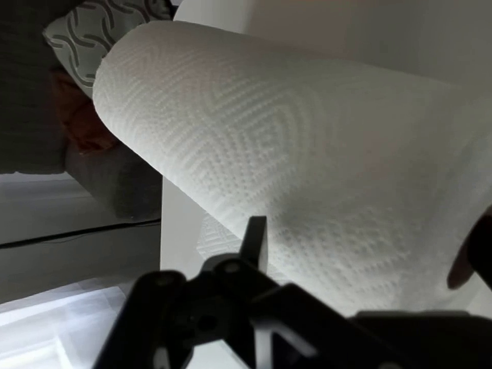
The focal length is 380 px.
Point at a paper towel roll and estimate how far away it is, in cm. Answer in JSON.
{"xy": [288, 128], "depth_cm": 16.3}
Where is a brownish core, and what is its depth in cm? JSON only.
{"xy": [460, 272], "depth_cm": 16.7}
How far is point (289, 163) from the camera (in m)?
0.158
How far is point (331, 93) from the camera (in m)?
0.161
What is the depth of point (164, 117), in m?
0.225
